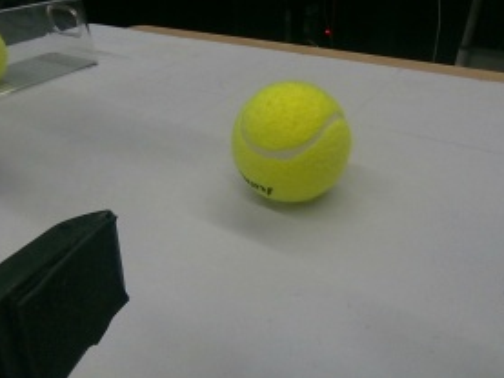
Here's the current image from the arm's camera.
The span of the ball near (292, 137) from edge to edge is 2.4 inches.
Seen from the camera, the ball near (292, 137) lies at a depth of 7.6 inches.
